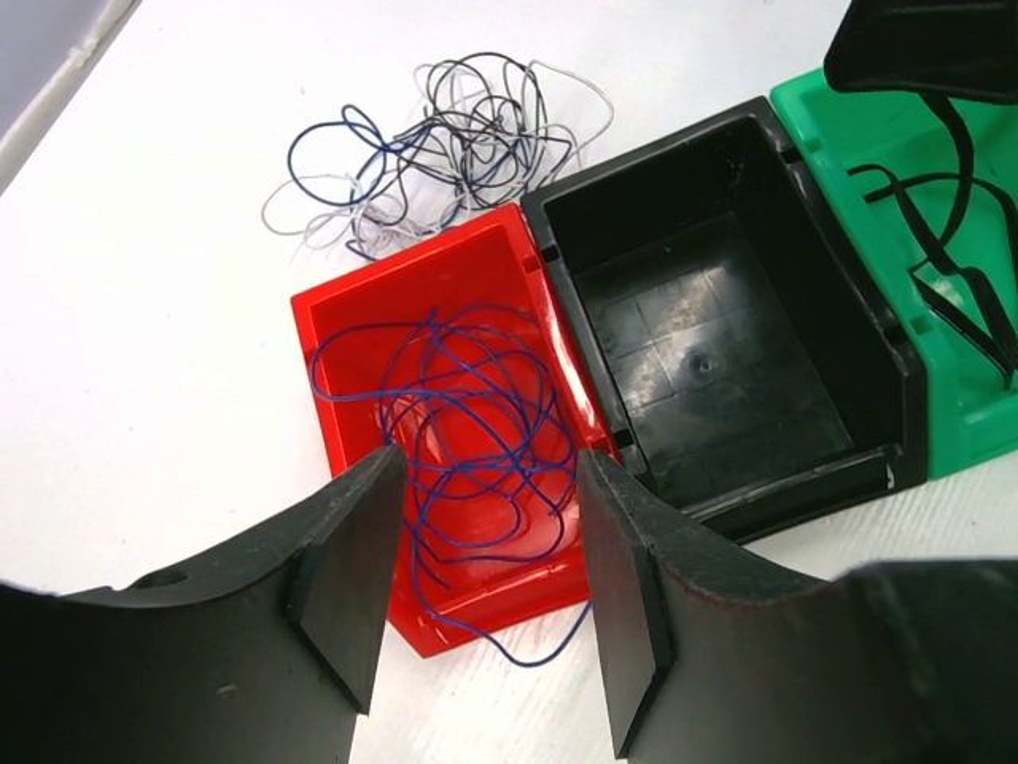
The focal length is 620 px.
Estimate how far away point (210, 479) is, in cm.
37.4
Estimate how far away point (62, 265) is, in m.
0.45
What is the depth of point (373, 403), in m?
0.32
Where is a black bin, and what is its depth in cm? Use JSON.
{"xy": [754, 366], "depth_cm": 32.0}
